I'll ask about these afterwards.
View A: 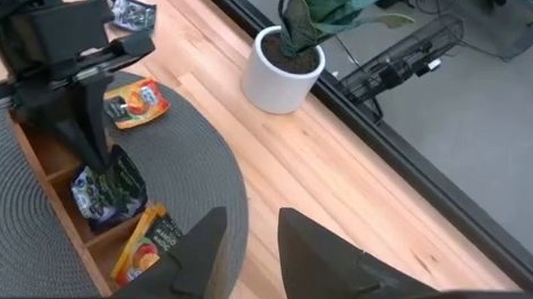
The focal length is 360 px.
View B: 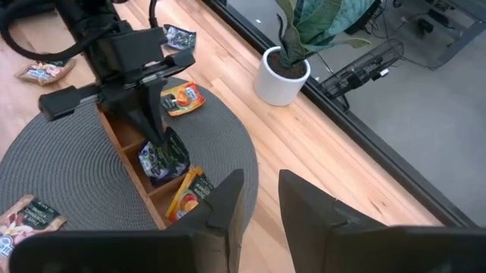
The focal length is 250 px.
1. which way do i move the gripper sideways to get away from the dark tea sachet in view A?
right
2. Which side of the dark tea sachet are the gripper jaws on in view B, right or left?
right
